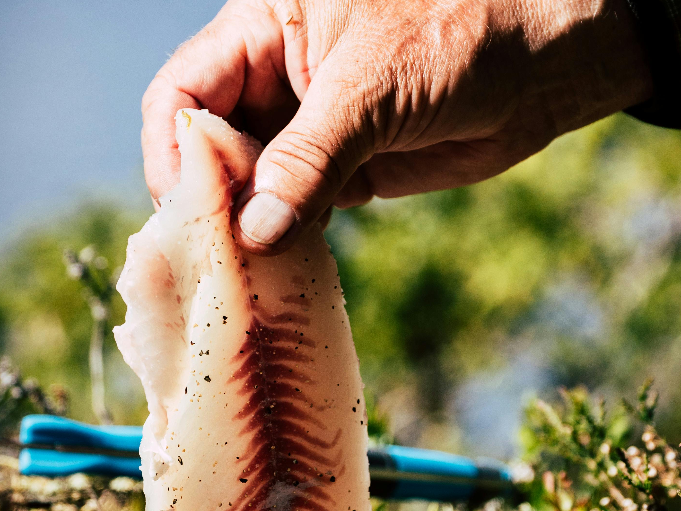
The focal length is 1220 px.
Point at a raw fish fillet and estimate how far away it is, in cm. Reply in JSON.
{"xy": [238, 367], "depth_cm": 41.9}
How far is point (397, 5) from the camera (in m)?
0.484
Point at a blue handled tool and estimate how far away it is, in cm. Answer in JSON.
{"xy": [383, 460], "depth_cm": 50.1}
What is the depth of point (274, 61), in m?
0.513
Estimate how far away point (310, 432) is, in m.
0.430
